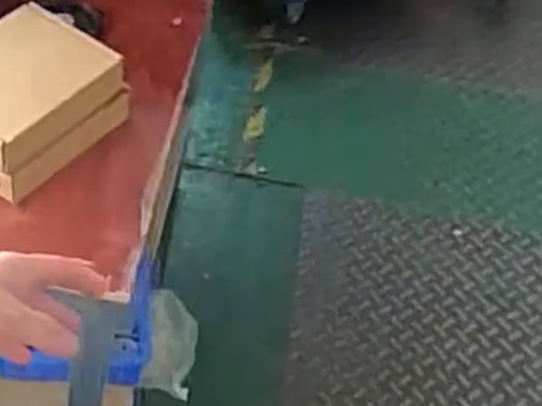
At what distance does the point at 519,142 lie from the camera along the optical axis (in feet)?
6.837

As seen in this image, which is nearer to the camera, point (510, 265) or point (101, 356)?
point (101, 356)

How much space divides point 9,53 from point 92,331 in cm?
47.2

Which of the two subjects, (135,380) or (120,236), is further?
(135,380)

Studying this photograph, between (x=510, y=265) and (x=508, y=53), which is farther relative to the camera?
(x=508, y=53)

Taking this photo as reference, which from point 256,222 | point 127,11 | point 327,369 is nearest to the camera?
point 127,11

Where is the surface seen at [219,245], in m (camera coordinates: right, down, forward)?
(-0.101, 0.082, 1.741)

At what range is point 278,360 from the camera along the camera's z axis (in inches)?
62.87

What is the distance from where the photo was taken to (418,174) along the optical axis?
7.093 feet

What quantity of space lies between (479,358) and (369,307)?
201 mm

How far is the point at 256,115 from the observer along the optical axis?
1885mm

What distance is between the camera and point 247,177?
1813mm

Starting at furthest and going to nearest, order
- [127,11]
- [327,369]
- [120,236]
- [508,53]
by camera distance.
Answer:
[508,53] > [327,369] > [127,11] > [120,236]

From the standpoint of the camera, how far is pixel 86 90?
0.847 meters

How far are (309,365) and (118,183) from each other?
0.824 metres

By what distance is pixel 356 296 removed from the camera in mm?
1694

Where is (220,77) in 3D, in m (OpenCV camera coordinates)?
(-0.115, -0.288, 2.052)

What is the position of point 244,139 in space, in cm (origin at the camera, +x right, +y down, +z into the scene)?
(-5.6, -13.2, 186.4)

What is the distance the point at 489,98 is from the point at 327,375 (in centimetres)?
82.1

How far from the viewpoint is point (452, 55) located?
2.086 m

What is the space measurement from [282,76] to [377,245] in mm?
557

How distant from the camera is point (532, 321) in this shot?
172.9cm

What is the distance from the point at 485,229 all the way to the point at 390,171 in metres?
0.393
